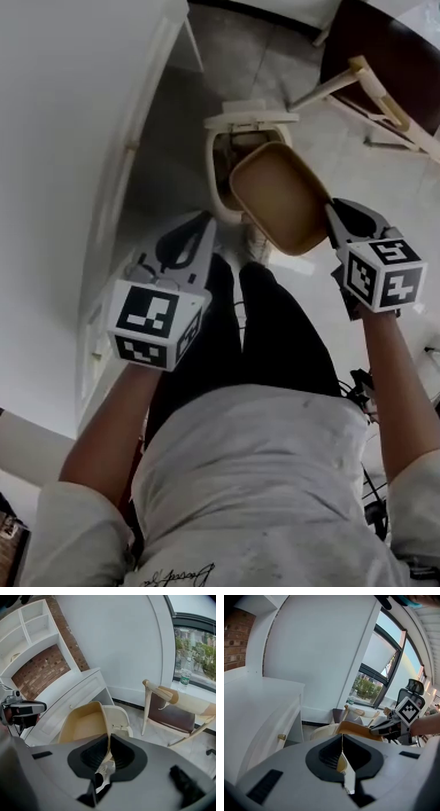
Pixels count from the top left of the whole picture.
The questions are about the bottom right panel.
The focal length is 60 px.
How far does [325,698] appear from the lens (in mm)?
809

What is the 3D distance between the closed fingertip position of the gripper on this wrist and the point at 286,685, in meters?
0.376

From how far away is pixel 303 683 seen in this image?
698 millimetres

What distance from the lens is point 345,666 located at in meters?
0.636

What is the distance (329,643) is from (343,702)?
2.324 ft

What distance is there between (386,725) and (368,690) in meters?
1.237

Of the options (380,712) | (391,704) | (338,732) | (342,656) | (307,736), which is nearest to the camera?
(338,732)

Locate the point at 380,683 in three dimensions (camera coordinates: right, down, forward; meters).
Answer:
(1.033, -0.434, 1.104)

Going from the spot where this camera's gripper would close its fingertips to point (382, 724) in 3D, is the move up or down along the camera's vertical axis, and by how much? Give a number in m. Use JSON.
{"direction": "down", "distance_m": 0.036}

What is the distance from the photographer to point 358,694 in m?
1.227

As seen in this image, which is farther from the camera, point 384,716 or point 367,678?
point 384,716

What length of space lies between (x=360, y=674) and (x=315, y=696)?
2.823ft

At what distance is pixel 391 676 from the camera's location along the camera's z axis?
94.1cm

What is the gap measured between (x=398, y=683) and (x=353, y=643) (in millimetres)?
1593

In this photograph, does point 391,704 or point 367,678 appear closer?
point 367,678

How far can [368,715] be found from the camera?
1.381ft

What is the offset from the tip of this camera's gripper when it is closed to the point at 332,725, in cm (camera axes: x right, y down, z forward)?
(-2.1, 6.3, 20.9)

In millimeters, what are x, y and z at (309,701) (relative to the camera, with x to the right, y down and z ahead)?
(-291, -19, 811)

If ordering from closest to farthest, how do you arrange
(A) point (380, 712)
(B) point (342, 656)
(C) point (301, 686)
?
(C) point (301, 686) < (B) point (342, 656) < (A) point (380, 712)

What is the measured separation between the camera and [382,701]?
133.6 cm

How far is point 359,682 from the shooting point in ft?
3.594

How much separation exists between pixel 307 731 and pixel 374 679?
152.9 centimetres

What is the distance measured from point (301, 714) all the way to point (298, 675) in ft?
1.727

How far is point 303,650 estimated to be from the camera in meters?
0.525

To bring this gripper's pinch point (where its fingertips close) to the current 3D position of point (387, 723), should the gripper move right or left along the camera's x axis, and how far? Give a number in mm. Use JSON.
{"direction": "right", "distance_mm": 178}

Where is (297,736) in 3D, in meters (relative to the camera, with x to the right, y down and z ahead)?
(-0.401, 0.369, 0.643)

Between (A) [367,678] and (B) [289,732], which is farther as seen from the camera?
(A) [367,678]
